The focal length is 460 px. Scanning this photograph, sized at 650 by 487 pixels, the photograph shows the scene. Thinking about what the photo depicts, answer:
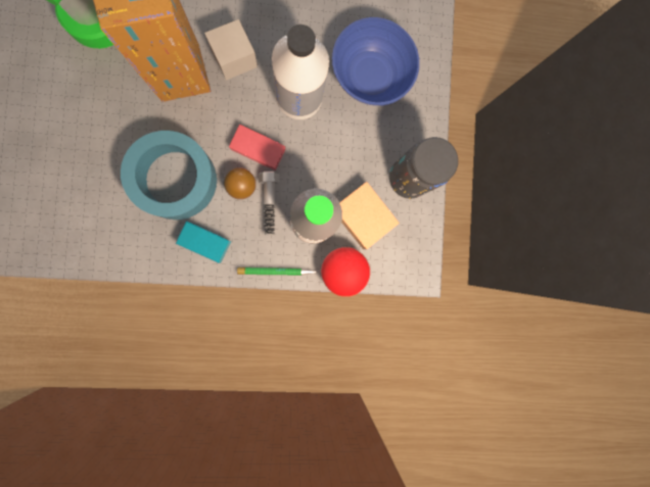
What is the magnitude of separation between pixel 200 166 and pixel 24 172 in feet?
0.786

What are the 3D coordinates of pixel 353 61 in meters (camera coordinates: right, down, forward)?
(0.042, -0.262, 0.657)

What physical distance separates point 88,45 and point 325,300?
0.938 metres

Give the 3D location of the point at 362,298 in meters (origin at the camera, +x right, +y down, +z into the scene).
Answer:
(0.117, 0.169, 1.400)

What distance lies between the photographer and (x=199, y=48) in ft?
2.100

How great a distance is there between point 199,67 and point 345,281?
1.046 feet

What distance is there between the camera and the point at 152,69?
0.541m

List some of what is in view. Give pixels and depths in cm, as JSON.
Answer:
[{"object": "pen", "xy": [273, 271], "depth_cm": 63.4}, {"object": "ball", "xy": [239, 183], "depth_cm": 60.3}, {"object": "bolt", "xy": [269, 199], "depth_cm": 62.7}]

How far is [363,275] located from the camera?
0.593 meters

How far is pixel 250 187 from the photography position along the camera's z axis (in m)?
0.612

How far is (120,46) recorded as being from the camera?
47.5 cm

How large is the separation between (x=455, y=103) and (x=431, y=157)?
3.325ft

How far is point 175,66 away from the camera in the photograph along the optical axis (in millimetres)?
547

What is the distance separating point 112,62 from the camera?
2.094 ft

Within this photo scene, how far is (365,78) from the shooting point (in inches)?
25.90
